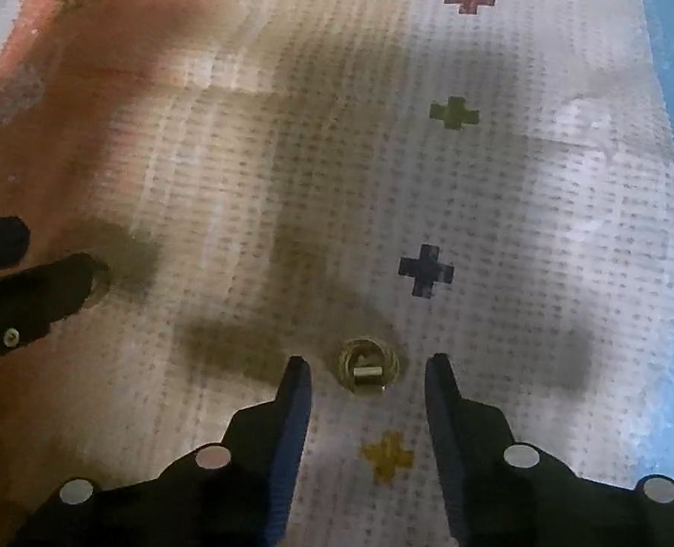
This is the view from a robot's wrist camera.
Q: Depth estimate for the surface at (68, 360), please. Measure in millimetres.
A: The camera is 139 millimetres from the surface at (68, 360).
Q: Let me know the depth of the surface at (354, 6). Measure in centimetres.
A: Roughly 15.9 centimetres from the viewpoint.
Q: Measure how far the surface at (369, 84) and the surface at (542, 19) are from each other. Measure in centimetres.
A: I get 7.9 centimetres.
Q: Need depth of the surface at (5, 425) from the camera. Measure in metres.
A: Its depth is about 0.135 metres.
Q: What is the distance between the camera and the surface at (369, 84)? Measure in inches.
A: Estimated at 5.9 inches.
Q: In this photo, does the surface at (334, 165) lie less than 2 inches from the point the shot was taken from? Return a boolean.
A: False
